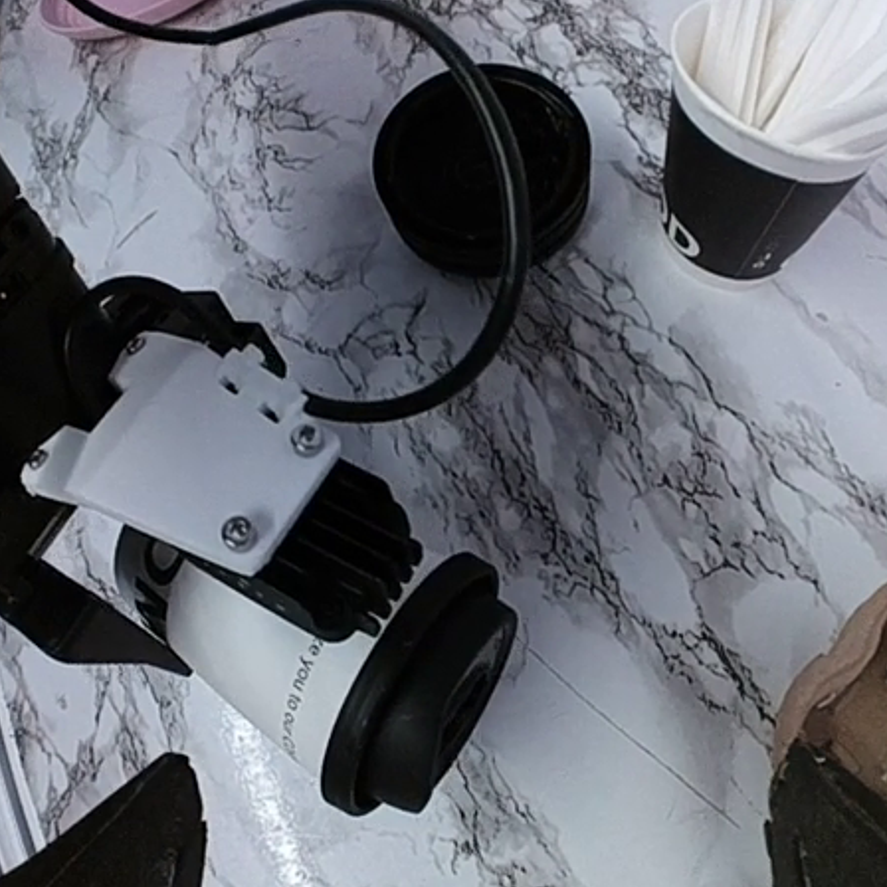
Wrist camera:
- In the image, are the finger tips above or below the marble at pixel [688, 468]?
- below
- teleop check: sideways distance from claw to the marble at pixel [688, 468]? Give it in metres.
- 0.084 metres to the right
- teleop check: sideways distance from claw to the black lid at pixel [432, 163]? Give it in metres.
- 0.020 metres to the left
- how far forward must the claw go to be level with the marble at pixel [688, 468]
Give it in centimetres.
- approx. 17.7 centimetres
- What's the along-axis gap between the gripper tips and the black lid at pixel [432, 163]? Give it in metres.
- approx. 0.238 metres
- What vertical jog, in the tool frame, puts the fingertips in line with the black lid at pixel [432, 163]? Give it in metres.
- 0.080 metres up
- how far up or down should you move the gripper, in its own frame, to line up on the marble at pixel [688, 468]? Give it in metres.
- 0.035 metres down
